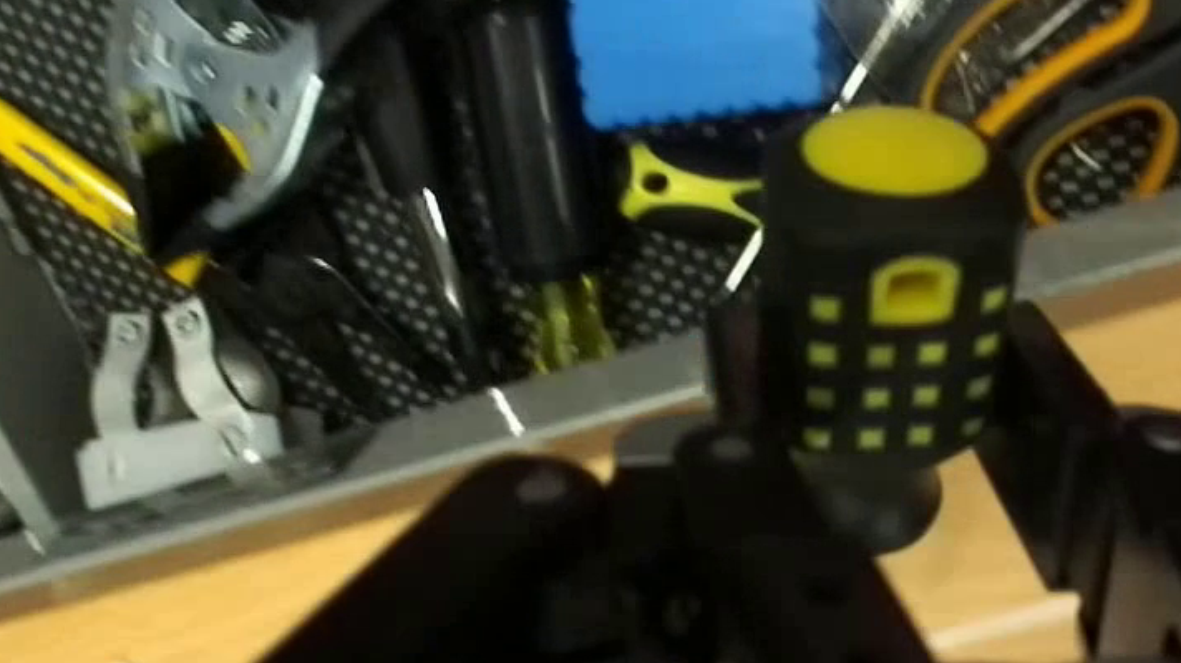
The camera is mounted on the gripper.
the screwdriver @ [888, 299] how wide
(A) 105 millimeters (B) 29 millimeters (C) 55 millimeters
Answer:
B
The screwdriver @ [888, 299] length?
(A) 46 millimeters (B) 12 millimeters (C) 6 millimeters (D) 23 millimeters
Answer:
A
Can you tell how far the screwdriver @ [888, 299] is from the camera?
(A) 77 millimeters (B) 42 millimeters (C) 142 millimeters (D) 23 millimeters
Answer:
C
